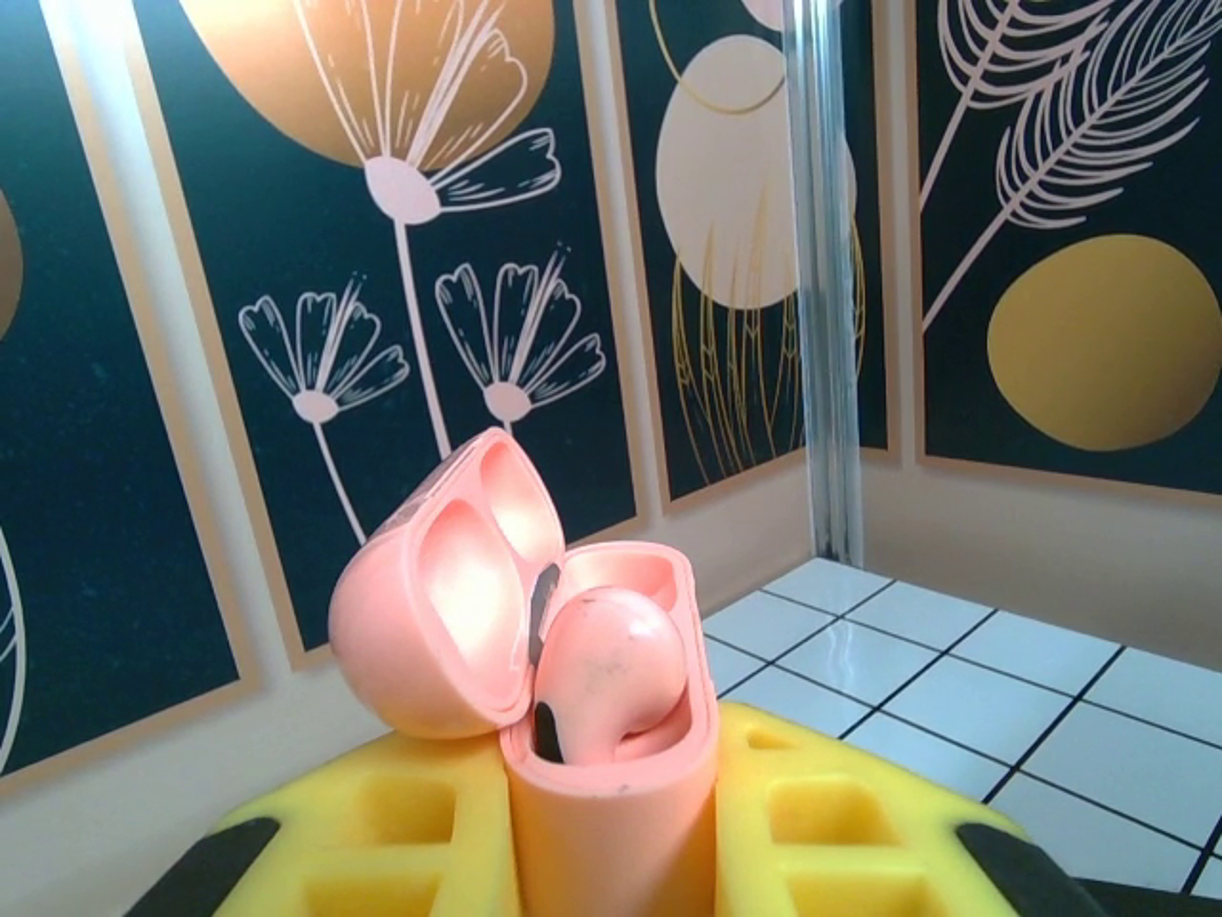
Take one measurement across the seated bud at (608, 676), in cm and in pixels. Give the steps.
Physical size ~ 1.6 cm
Edge pixels: (535, 676), (686, 676)
Apparent size = 686 - 535 = 151 px
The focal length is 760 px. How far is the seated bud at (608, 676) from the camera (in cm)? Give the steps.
Depth = focal length * physical size / apparent size = 760 * 1.6 / 151 = 8.1 cm
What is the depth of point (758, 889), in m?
0.06
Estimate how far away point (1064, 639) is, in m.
0.61
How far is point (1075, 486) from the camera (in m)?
0.67
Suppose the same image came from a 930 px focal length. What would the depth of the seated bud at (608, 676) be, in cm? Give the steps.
Depth = focal length * physical size / apparent size = 930 * 1.6 / 151 = 9.9 cm
